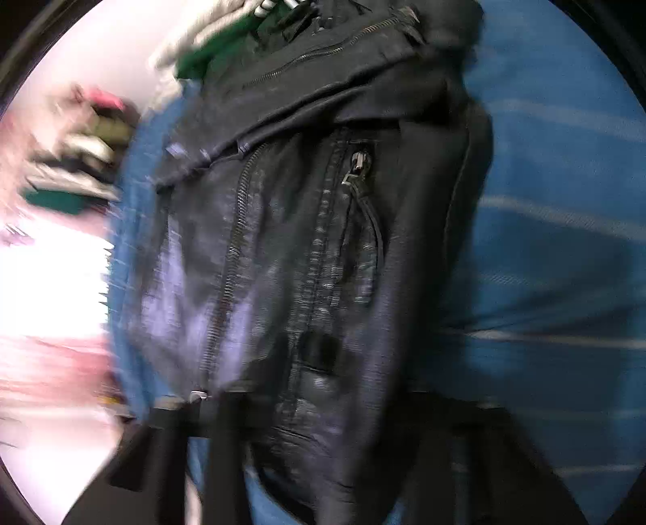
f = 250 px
Tell me how far into the scene the surface at x=149, y=139 sits, measured from the camera.
(A) 887 mm (B) 111 mm (C) 222 mm (D) 444 mm
D

What's the depth of the surface at x=410, y=309 in this frame?
(A) 37 mm (B) 94 mm (C) 59 mm (D) 151 mm
B

Depth to the surface at x=134, y=135, please.
(A) 1961 mm (B) 3556 mm (C) 1081 mm (D) 596 mm
D

Compare the surface at x=357, y=221 with the surface at x=436, y=236: which one is closer to the camera?
(A) the surface at x=357, y=221 (B) the surface at x=436, y=236
B

What's the camera's distance to the surface at x=444, y=148?
(A) 46 mm (B) 98 mm (C) 67 mm
B

What depth would a depth sensor at the camera report for the surface at x=126, y=164?
(A) 2496 mm (B) 920 mm (C) 1516 mm (D) 559 mm
D

I'm wondering how far the surface at x=357, y=221 is from the surface at x=410, y=309.
(A) 51 mm (B) 18 mm (C) 30 mm (D) 11 mm
A

